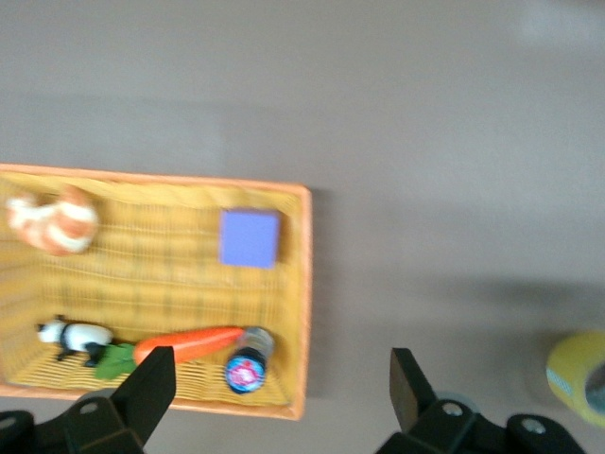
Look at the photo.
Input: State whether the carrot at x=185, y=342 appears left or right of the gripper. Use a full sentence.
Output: To line up with the carrot at x=185, y=342, the gripper must shift left.
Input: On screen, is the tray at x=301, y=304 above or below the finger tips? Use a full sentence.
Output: In the shot, the tray at x=301, y=304 is above the finger tips.
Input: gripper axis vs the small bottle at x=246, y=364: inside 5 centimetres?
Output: No
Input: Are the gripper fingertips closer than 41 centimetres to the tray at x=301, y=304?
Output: Yes
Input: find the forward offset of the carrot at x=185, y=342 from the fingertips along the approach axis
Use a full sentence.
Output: In the pointing direction, the distance still to close between the jaws and the carrot at x=185, y=342 is 29.9 centimetres.
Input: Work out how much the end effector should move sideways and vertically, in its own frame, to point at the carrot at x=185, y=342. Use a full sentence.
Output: To center the carrot at x=185, y=342 on the tool axis, the gripper moves 14.5 centimetres to the left and 10.9 centimetres down.
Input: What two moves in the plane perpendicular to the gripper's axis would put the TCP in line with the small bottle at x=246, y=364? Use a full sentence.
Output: The sideways and vertical offset from the gripper's axis to the small bottle at x=246, y=364 is 5.7 centimetres to the left and 10.9 centimetres down.
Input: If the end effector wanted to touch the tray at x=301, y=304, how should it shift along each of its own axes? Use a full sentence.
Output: In the end effector's frame, the offset from the fingertips to the tray at x=301, y=304 is 0.5 centimetres to the right, 4.5 centimetres down and 25.9 centimetres forward.
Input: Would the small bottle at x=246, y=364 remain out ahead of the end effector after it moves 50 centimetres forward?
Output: No
